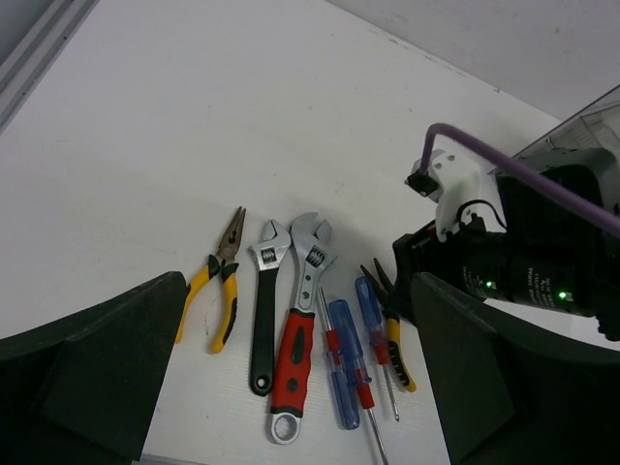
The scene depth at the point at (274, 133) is 498 millimetres.
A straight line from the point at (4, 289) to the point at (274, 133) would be 334 millimetres long.
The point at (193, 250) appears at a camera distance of 405 millimetres.
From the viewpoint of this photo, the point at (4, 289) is 333 millimetres away.
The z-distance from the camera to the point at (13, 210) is 358 millimetres.
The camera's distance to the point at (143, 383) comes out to 114 millimetres.
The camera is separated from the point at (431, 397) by 439 millimetres.
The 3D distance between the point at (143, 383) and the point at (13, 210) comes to 346 millimetres.
